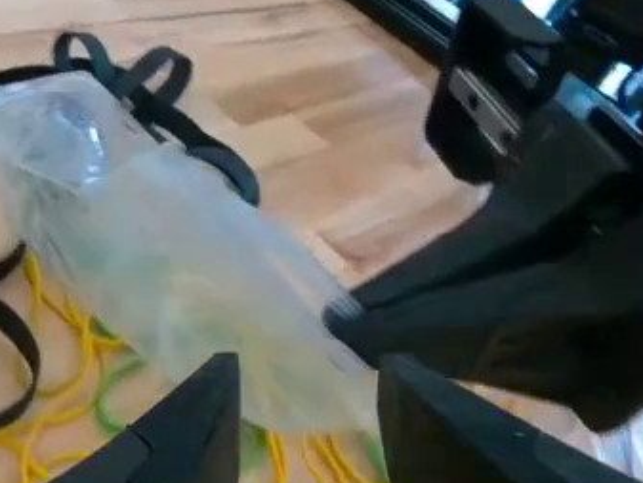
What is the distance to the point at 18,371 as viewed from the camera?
22.5cm

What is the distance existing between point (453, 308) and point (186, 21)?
1.342 feet

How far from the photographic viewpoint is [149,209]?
154 millimetres

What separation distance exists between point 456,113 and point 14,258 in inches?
7.41

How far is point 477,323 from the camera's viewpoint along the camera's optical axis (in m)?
0.143

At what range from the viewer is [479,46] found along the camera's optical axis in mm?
210

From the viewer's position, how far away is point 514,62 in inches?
8.00

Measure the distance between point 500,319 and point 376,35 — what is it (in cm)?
52.2

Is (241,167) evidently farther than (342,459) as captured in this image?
Yes

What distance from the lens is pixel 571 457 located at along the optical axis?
0.070 metres

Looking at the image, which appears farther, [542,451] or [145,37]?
[145,37]

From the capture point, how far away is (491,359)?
0.502 feet

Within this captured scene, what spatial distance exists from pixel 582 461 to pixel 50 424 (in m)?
0.199

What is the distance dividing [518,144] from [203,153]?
0.717 feet

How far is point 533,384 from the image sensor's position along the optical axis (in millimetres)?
165

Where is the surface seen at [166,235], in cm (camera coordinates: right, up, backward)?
(-3.9, 0.1, -15.2)

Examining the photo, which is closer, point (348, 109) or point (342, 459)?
point (342, 459)

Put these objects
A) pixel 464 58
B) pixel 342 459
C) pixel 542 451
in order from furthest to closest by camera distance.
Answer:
pixel 342 459, pixel 464 58, pixel 542 451

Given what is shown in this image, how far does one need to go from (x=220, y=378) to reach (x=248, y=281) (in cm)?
6.0

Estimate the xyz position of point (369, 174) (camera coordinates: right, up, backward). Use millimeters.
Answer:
(31, 45, -432)

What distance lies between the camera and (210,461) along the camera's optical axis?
0.071m

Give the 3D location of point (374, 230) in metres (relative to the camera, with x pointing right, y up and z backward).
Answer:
(0.031, 0.007, -0.390)

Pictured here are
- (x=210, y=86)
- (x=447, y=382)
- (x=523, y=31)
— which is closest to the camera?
(x=447, y=382)
